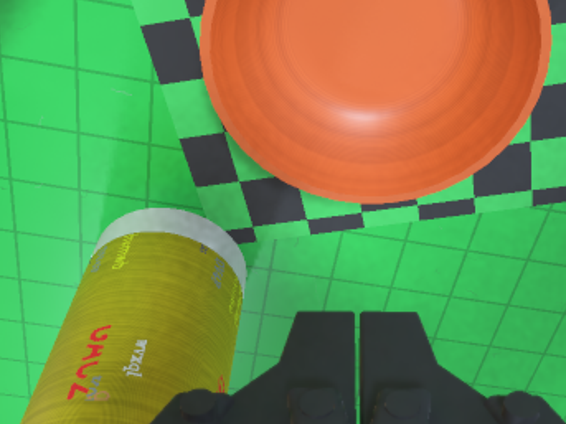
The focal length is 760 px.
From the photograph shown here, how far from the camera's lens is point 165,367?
237mm

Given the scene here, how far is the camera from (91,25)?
0.256 meters

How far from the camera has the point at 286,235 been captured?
30.1 cm

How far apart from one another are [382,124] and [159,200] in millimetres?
92

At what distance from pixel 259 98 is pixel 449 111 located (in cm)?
6.3

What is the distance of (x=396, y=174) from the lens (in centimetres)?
25.4

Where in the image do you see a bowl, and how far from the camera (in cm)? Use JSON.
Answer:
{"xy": [375, 55], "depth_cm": 24.9}

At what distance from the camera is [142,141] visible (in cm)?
28.0

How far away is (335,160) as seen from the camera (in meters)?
0.257

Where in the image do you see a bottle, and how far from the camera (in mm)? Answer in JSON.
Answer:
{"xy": [122, 357], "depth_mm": 235}

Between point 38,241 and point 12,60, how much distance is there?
0.079m

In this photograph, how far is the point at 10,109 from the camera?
27.7 cm

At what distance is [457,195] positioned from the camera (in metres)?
0.284

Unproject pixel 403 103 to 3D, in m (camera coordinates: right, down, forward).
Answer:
(0.041, -0.037, 0.257)

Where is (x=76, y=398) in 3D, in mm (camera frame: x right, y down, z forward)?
(-59, 54, 223)
